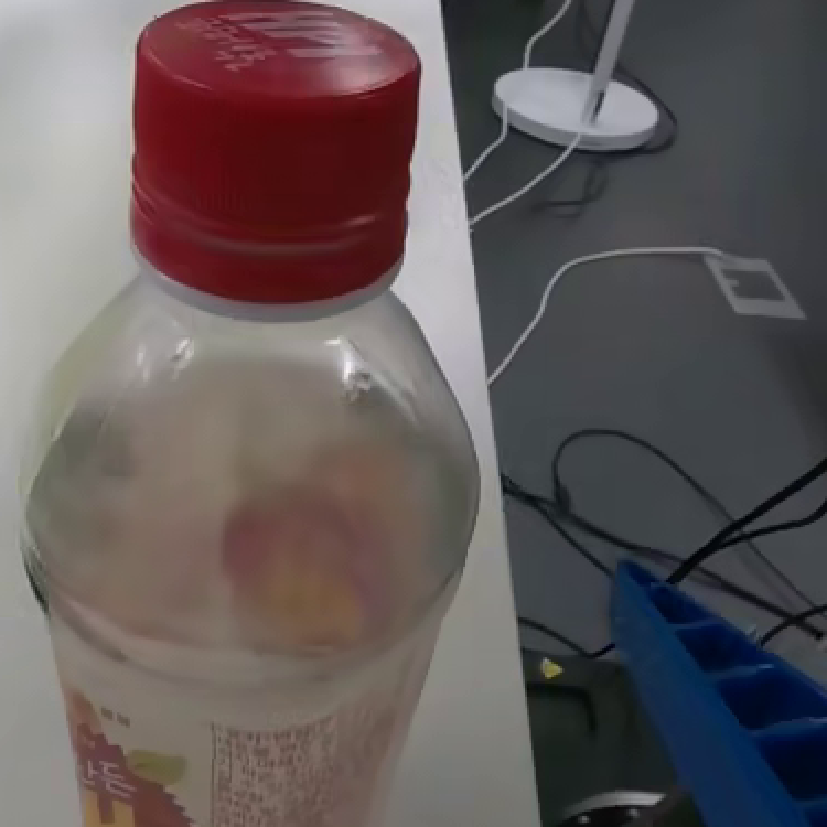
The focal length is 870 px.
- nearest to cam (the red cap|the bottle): the red cap
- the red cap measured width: 1 inch
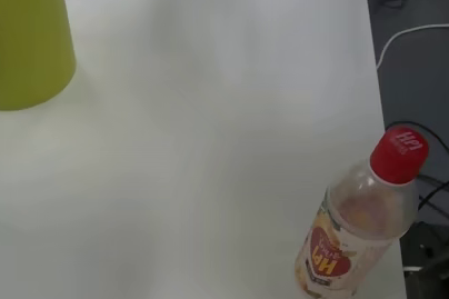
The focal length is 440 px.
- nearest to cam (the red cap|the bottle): the red cap
